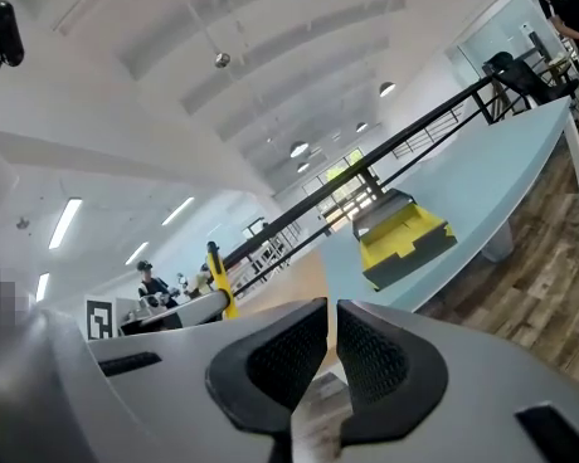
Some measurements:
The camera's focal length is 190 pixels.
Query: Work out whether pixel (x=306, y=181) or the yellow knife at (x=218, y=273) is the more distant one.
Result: Pixel (x=306, y=181).
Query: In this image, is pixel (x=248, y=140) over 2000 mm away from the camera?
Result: Yes.
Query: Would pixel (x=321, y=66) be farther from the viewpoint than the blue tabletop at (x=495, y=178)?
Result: Yes.
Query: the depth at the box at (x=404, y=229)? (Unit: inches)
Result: Approx. 18.3 in.
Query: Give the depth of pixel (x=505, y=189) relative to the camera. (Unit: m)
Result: Approx. 0.239 m.
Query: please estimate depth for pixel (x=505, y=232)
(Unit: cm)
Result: Approx. 65.3 cm.
